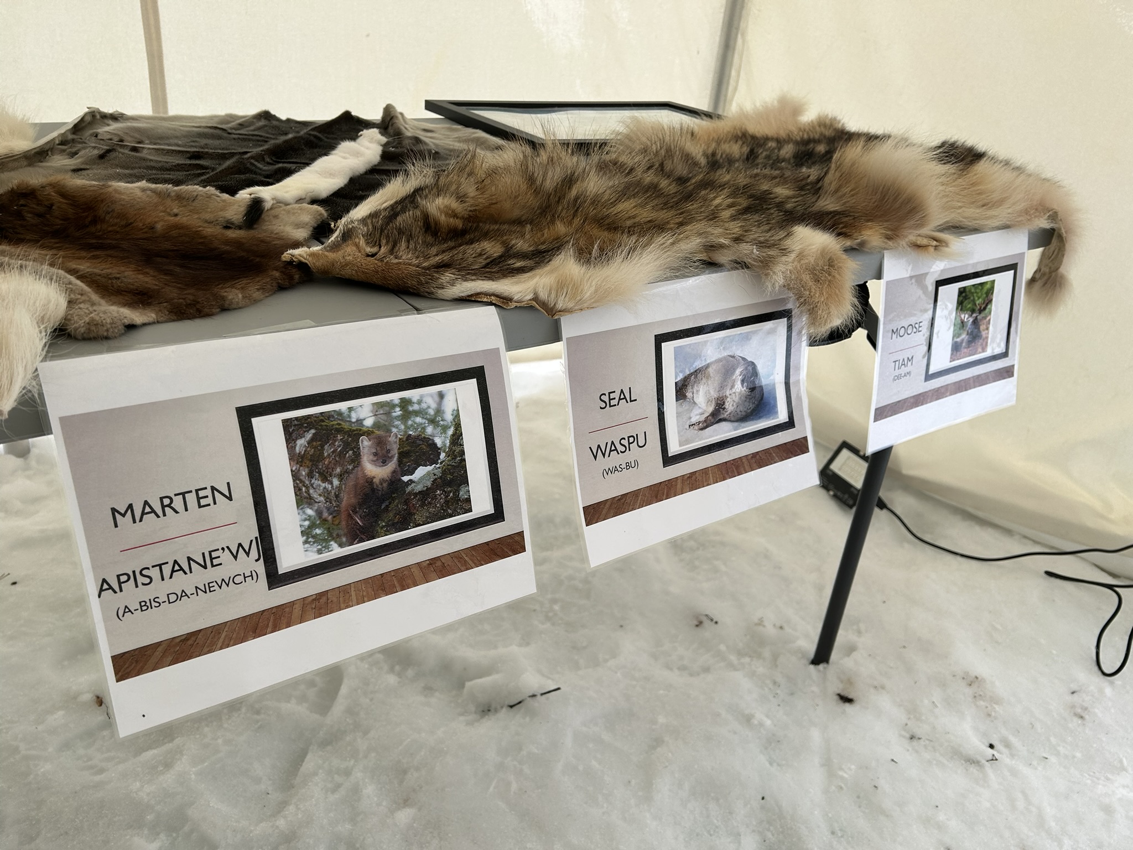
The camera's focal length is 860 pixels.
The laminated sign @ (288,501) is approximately 28.2 cm in width.
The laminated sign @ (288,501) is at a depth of 54.7 cm.
